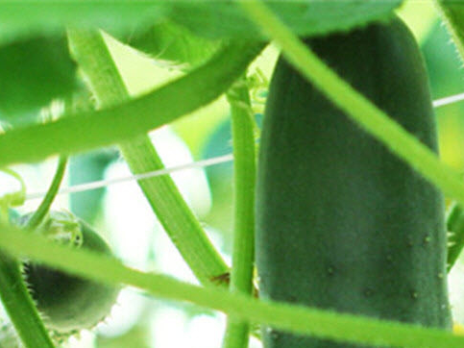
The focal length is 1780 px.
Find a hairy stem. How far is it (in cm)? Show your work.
Position in the image: (147, 161)
Edges: (76, 30), (210, 278)
Apparent span = √((210 − 76)² + (278 − 30)²) = 282 px
Physical span ≈ 8.2 cm
Distance from the camera = focal length × physical span ÷ apparent span = 1780 × 8.2 ÷ 282 = 51.8 cm
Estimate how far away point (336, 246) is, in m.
0.460
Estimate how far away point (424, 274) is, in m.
0.469
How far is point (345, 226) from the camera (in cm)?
46.0
